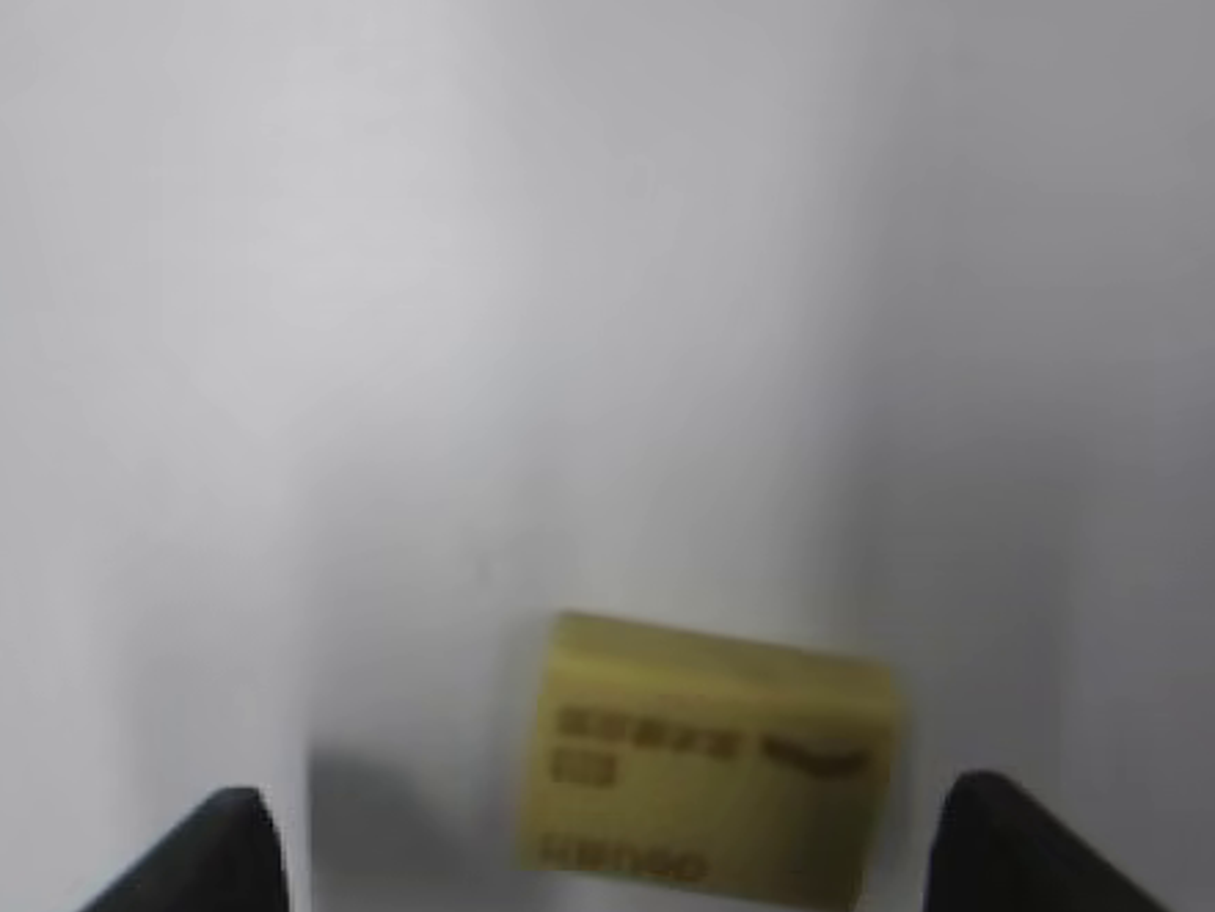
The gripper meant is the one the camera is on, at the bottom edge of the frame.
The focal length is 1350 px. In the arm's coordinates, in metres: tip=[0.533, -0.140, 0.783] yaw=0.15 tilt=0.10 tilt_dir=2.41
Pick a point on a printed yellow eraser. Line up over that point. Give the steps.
Printed yellow eraser: pixel (714, 759)
Spot straight below the gripper: (618, 882)
Gap right in the picture: about 0.008 m
Gap up in the picture: about 0.014 m
Picture right, in the arm's axes = (cos(yaw), sin(yaw)) = (cos(0.15), sin(0.15)) = (0.989, 0.149)
Picture up, in the arm's axes = (-sin(yaw), cos(yaw)) = (-0.149, 0.989)
Move = gap right * picture right + gap up * picture up = 0.008 * (0.989, 0.149) + 0.014 * (-0.149, 0.989) = (0.006, 0.015) m
Goal = tip + move = (0.533, -0.140) + (0.006, 0.015) = (0.539, -0.125) m
Distance to move = sqrt(0.006^2 + 0.015^2) = 0.016 m
Lined up before the move (within 0.02 m)? 0.016 < 0.02, so yes
